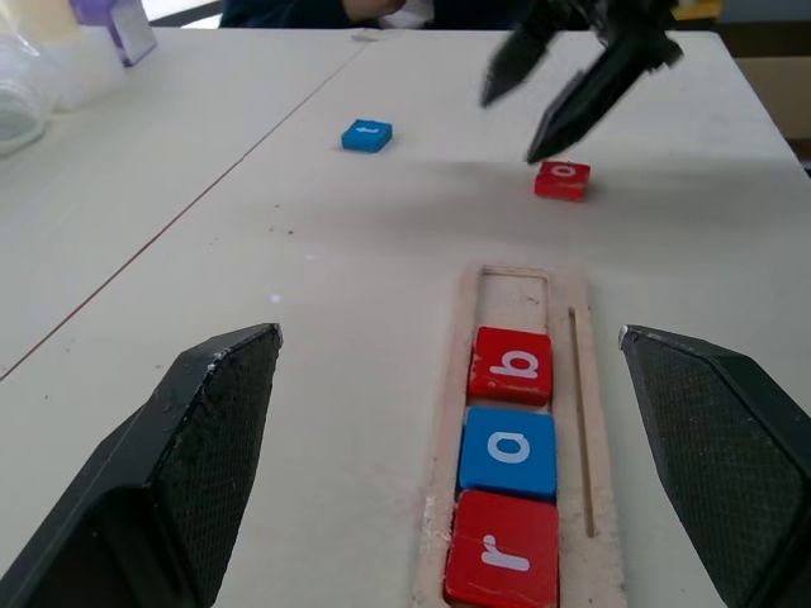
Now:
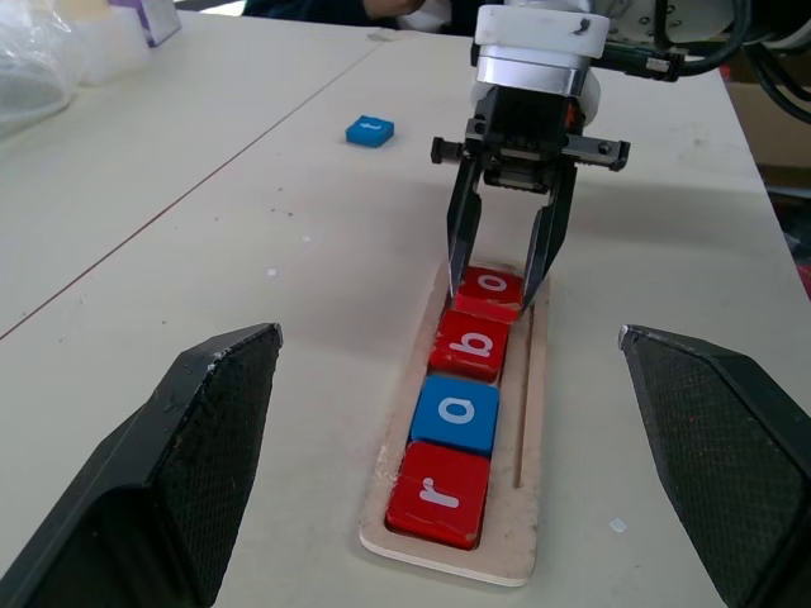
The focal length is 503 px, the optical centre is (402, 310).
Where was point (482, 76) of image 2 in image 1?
moved
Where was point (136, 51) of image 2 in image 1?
[111, 72]
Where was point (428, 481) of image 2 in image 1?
[490, 540]
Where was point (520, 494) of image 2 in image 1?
[597, 545]
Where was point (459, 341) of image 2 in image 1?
[500, 362]
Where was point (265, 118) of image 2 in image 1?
[253, 130]
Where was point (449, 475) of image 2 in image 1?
[512, 530]
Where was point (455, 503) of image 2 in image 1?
[525, 565]
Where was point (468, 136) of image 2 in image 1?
moved
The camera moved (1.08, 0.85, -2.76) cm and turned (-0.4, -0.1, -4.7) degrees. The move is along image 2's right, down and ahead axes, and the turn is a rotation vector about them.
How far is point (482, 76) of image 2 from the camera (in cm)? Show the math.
Same point in image 1: it moved, so can't triangulate
Depth by eye ≈ 20.5 cm
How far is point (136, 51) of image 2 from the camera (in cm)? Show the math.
Same point in image 1: (111, 72)
Lens distortion: small
Without the rotation = (111, 72) rotated by (0.4, 0.1, 4.7) degrees = (132, 45)
Parallax in y = 45 - 51 = -6 px, too small to triangulate
Depth by eye ≈ 49.0 cm
